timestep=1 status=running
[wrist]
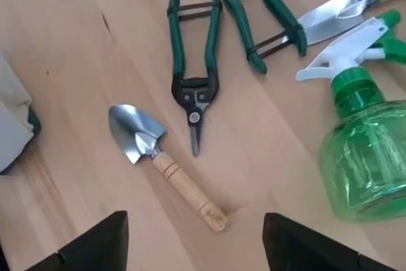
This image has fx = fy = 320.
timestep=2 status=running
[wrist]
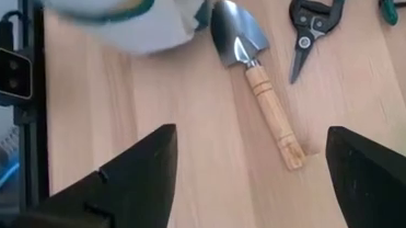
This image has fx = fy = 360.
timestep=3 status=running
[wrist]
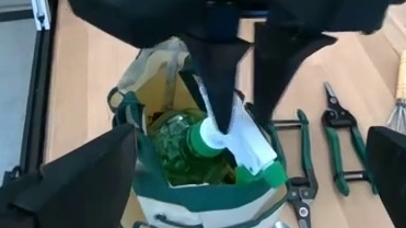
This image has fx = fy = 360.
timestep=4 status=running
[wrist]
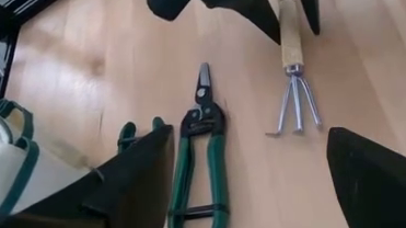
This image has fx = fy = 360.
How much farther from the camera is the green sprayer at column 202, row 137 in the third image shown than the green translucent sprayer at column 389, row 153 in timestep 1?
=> 7.6 cm
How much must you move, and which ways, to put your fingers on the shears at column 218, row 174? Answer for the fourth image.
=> 1.4 cm to the left, 11.6 cm down, 14.9 cm forward
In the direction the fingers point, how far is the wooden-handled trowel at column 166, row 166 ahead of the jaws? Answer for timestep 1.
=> ~19.3 cm
